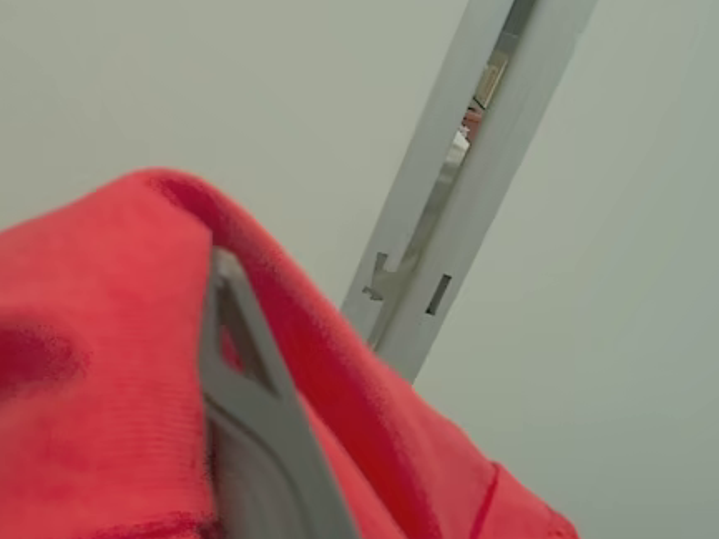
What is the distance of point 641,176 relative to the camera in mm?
589

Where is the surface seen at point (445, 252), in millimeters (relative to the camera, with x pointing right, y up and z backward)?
(54, 11, -584)

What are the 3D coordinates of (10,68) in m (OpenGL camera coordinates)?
(-0.218, 0.129, -0.498)

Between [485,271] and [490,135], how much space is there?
8.9cm

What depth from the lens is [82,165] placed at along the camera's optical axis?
525 millimetres

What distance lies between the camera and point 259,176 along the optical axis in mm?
550

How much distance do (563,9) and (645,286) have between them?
0.190 meters

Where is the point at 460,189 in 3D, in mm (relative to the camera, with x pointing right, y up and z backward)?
(63, 52, -576)

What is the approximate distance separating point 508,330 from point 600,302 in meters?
0.062

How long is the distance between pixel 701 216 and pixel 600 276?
72 mm

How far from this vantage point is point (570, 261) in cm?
59.8

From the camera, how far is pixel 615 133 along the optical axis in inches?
22.76

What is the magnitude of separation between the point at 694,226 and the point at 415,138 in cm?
18.9

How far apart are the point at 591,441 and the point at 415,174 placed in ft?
0.747

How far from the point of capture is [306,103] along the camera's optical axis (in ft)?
1.783

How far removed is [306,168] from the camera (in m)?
0.555

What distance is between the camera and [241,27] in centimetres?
52.0

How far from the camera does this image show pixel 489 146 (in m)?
0.572
